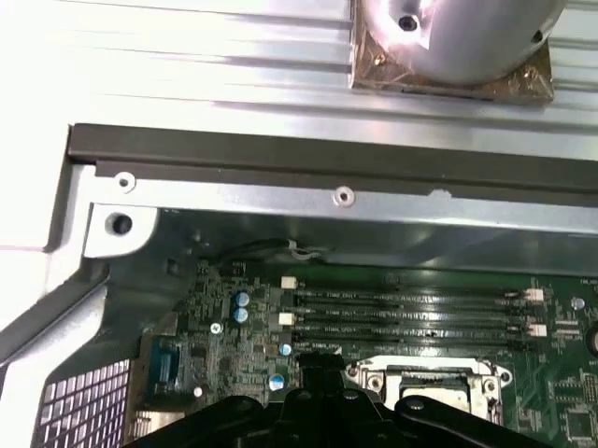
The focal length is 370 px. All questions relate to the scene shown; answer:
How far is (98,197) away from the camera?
0.08 m

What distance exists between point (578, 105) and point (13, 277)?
373 mm

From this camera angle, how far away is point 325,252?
0.701 ft

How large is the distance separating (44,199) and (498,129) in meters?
0.30

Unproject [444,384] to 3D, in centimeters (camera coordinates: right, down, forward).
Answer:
(8.6, 9.2, 21.7)

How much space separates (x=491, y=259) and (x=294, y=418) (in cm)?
15.1

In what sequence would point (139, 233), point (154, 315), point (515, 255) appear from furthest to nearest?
point (515, 255), point (154, 315), point (139, 233)

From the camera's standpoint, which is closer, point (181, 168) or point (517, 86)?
point (181, 168)

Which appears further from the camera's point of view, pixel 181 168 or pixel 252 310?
pixel 252 310

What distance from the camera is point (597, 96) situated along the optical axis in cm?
29.5

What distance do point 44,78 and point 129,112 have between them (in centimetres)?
6.9

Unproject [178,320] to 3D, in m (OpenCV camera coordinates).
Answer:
(-0.072, 0.055, 0.222)

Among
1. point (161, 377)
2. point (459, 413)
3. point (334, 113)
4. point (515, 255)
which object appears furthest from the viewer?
point (334, 113)

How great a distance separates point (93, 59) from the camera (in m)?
0.27

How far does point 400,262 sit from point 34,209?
187 millimetres

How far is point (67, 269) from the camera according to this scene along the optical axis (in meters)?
0.08

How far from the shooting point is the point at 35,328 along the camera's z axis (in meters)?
0.08

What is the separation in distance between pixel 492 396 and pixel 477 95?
0.21 m

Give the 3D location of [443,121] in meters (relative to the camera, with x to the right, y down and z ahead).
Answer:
(0.111, -0.083, 0.284)

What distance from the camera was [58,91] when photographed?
263 mm

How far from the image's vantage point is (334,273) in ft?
0.77

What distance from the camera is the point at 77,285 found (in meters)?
0.08

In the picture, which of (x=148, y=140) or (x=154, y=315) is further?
(x=154, y=315)
